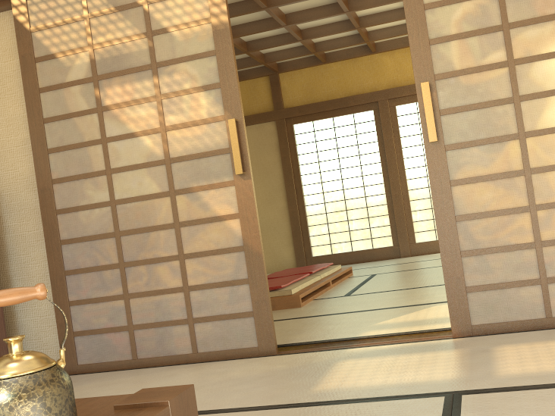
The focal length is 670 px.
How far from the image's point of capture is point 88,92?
3931 mm

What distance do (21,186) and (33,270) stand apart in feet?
1.72

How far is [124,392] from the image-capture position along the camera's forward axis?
3215mm

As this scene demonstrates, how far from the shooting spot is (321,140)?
31.8 ft

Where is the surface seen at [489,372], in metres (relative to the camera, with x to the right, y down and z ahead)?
(0.82, 0.64, 2.56)

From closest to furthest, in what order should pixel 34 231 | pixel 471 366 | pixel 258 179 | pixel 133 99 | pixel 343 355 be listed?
pixel 471 366 < pixel 343 355 < pixel 133 99 < pixel 34 231 < pixel 258 179

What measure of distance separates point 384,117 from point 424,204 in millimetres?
1329

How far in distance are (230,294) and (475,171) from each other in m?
1.46

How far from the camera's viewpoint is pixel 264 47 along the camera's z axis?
331 inches

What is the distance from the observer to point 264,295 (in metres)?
3.63

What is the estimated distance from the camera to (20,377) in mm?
1148

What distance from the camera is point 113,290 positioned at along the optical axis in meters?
3.90

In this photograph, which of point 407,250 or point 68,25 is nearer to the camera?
point 68,25

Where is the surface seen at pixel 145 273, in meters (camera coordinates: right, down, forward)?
(-0.75, 0.37, 3.84)

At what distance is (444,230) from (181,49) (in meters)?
1.74

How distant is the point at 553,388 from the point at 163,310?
7.32ft

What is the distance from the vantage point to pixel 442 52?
11.0 feet

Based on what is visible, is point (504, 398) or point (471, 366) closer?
point (504, 398)

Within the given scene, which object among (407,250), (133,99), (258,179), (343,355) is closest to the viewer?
(343,355)

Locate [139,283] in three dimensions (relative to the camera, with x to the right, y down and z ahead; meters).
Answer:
(-0.78, 0.43, 3.85)

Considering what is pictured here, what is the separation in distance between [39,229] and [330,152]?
19.7 ft

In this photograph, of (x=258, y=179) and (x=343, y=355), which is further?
(x=258, y=179)

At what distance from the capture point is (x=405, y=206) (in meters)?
9.35
